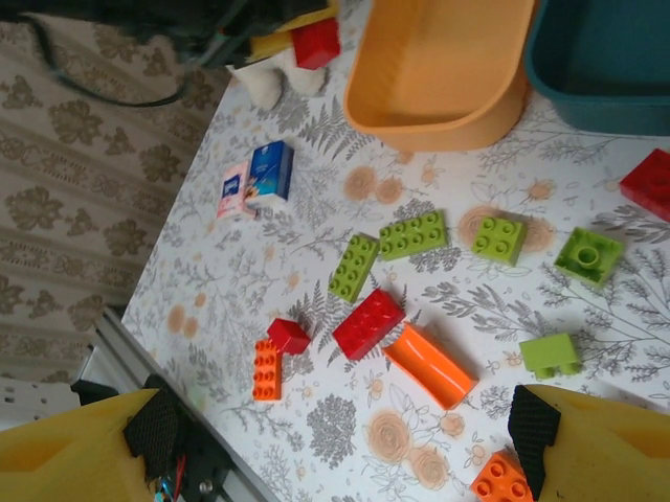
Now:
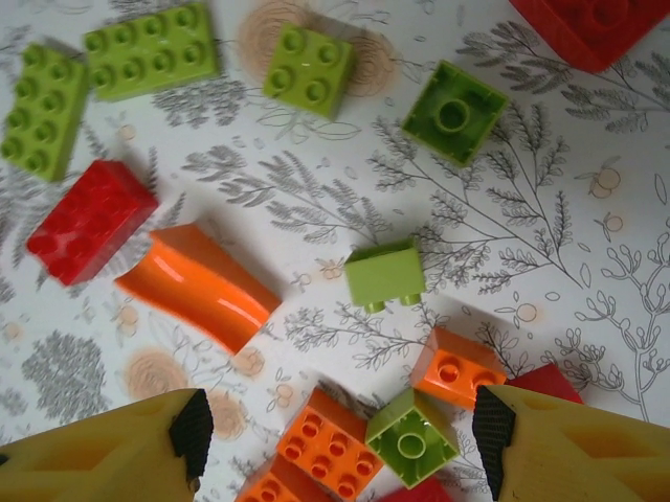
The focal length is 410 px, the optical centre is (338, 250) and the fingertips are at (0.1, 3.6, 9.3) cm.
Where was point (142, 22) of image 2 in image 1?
[410, 221]
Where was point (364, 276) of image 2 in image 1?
[533, 349]
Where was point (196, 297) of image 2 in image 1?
[425, 367]
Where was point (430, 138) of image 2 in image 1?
[574, 269]
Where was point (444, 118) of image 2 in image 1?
[581, 257]
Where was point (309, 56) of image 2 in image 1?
[497, 230]
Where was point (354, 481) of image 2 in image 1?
out of view
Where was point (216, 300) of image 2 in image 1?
[437, 371]
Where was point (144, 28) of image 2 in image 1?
[410, 224]
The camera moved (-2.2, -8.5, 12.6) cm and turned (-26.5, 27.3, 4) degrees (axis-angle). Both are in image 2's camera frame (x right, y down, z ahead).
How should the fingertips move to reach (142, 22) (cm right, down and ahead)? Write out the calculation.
Match in image 1: (410, 221)
Lens distortion: too large to triangulate
Depth by eye ≈ 19.0 cm
Right of the camera ≈ -9.2 cm
Down from the camera ≈ -10.7 cm
From the fingertips = (right, down, depth) - fingertips = (-9.2, -10.7, 19.0) - (0.1, 3.6, 9.3) = (-9.3, -14.3, 9.7) cm
Would closing now pinch that exact spot? no
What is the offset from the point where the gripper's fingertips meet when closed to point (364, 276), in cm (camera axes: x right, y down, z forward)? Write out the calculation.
Match in image 1: (533, 349)
Lens distortion: small
Corrected for the turn = (533, 349) rotated by (26.5, -27.3, -4) degrees = (321, 146)
Disparity in y = 146 - 276 = -130 px
Pixels from centre = 146 - 250 = -104 px
Depth = (focal length * move down - pixels from centre * move ahead) / disparity = (410 * (-8.5) - (-104) * 12.6) / (-130) = (-3485 - (-1310.4)) / (-130) = -2174.6 / (-130) = 16.7 cm
Right of the camera = (x - centre x) * depth / focal length = (364 - 338) * 16.7 / 410 = 1.1 cm
Down from the camera = (y - centre y) * depth / focal length = (276 - 250) * 16.7 / 410 = 1.1 cm
From the fingertips = (right, down, depth) - fingertips = (1.1, 1.1, 16.7) - (0.1, 3.6, 9.3) = (1.0, -2.5, 7.4) cm
Would closing now pinch that exact spot? no
